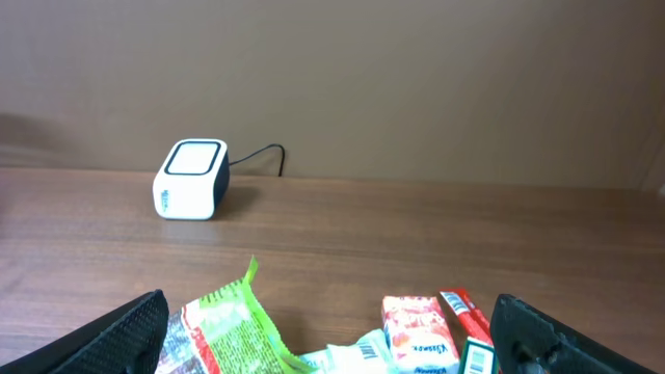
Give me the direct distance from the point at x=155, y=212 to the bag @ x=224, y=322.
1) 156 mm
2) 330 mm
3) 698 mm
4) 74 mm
2

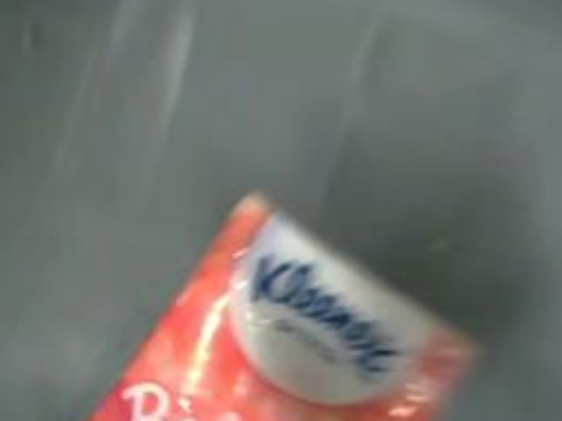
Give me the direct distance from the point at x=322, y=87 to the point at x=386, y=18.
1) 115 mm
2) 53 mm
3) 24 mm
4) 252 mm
3

